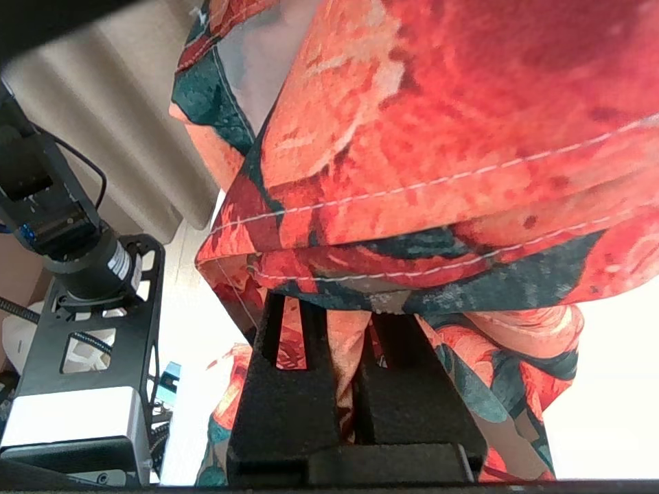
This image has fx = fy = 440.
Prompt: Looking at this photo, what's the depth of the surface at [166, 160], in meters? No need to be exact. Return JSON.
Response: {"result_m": 1.35}

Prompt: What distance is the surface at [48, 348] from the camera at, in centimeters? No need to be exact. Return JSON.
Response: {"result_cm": 50}

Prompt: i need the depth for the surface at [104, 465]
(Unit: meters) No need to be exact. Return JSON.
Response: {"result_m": 0.42}

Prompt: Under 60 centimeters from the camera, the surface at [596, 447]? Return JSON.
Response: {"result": true}

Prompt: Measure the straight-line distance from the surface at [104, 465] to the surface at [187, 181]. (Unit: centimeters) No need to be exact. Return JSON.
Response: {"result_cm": 113}

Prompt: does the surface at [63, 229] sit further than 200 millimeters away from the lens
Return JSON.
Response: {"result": true}

